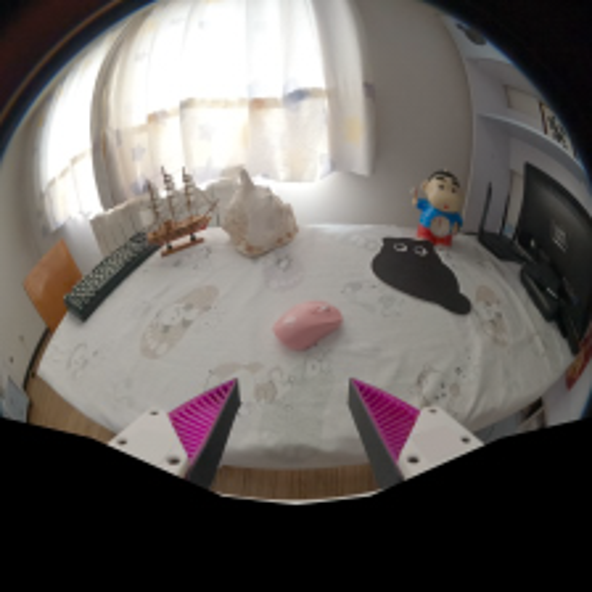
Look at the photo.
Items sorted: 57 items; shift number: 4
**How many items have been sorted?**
57 items have been sorted.

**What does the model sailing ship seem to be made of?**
The model sailing ship seems to be made of wood.

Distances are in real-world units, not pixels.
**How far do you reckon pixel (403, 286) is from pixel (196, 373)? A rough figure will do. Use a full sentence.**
A string stretched from pixel (403, 286) to pixel (196, 373) would measure 16 in.

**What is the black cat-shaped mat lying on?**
The black cat-shaped mat is lying on the table covered with a white cloth.

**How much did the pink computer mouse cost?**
Can't tell from the photo.

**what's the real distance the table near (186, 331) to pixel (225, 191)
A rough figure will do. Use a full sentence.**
The 3D distance between the table near (186, 331) and pixel (225, 191) comes to 23 in.

